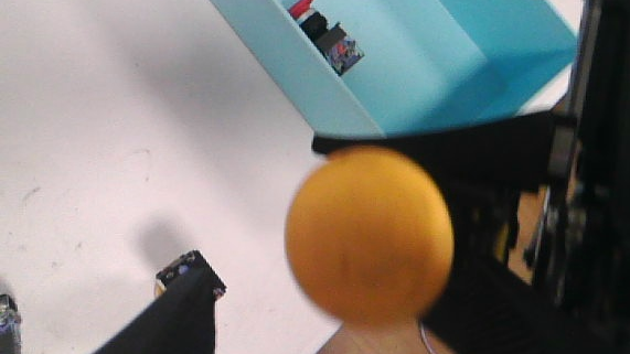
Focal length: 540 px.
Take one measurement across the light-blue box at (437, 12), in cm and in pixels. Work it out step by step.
Real size: about 30.2 cm
Endpoints: (221, 12), (555, 12)
Size in the image = 555 - 221 = 334 px
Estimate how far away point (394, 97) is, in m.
0.529
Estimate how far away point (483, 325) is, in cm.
11.4
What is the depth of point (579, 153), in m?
0.151
